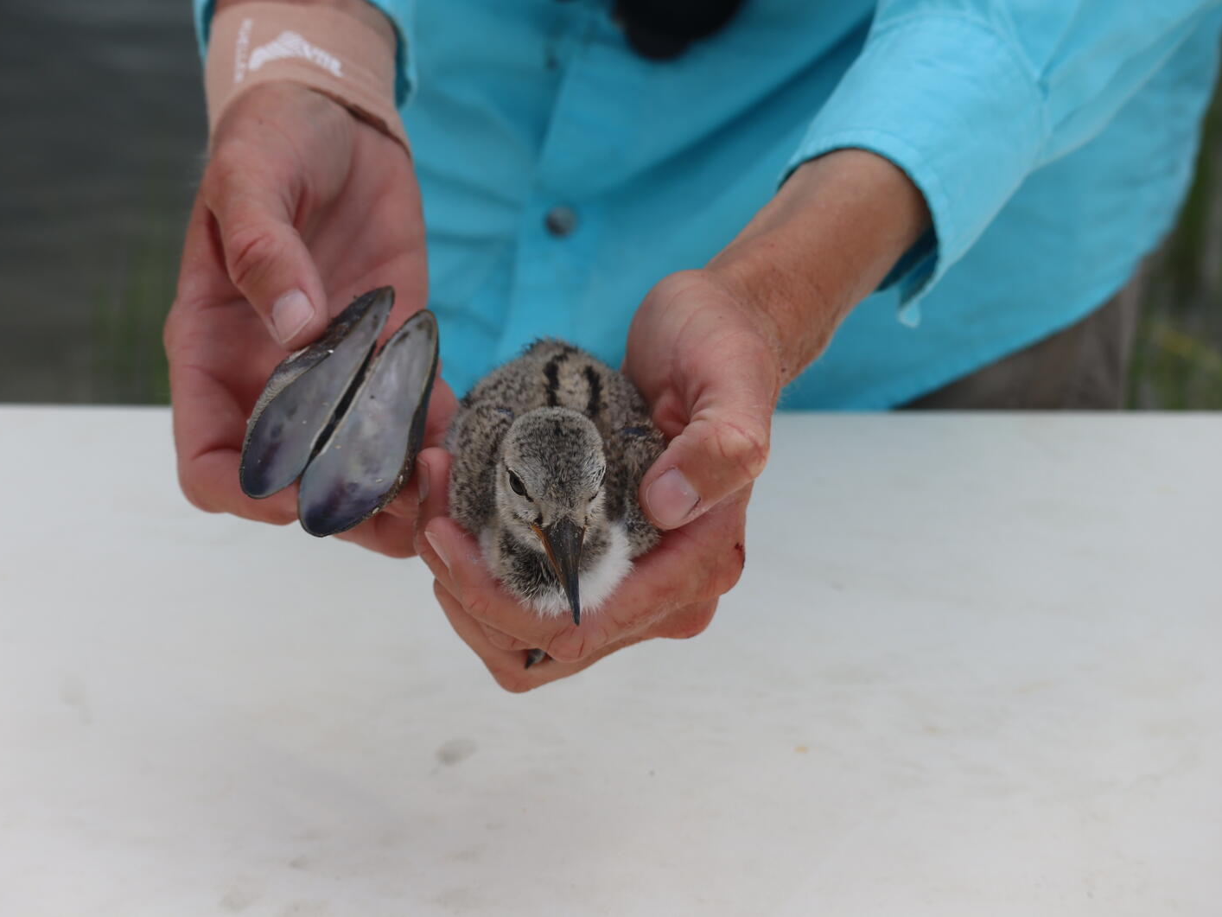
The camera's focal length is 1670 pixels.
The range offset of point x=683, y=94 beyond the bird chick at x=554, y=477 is 199mm.
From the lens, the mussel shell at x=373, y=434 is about 531mm away.
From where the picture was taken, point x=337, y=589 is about 623mm away.
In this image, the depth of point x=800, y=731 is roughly 544mm.
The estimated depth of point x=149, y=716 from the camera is 547mm.
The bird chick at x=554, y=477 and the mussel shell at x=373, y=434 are 64mm apart.
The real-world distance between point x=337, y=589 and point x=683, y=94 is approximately 257mm.
